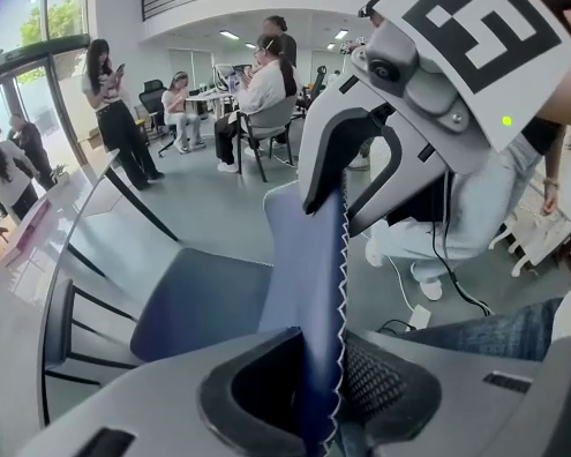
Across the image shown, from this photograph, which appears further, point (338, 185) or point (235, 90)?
point (235, 90)

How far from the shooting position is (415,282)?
0.893m

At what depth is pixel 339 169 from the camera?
0.140 meters

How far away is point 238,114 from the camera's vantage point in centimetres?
132.7

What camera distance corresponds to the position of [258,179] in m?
1.728

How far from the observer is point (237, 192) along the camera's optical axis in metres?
1.595

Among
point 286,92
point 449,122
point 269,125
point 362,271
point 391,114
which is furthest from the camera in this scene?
point 269,125

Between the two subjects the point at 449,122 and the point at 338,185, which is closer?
the point at 449,122

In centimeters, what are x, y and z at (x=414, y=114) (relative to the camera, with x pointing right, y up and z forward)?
(7.2, 6.9, 7.6)

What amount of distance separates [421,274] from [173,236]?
1719 millimetres

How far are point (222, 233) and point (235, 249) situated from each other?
0.198 metres

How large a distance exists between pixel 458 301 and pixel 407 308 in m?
0.435

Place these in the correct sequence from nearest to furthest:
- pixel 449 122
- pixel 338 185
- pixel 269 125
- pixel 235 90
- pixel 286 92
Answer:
pixel 449 122 < pixel 338 185 < pixel 286 92 < pixel 269 125 < pixel 235 90

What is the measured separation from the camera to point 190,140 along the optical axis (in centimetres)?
243.4

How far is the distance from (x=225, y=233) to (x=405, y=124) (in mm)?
1266

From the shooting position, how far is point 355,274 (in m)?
0.978

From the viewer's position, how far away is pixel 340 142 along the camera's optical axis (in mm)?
124

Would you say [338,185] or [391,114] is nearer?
[391,114]

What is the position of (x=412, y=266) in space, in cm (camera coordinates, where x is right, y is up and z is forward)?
(84.3, -24.4, 95.7)

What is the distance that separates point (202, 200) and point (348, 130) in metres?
1.638

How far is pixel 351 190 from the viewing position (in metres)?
1.558

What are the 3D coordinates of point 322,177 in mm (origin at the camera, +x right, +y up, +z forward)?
(28, 40, 131)

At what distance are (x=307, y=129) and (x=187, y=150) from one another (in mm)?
2960
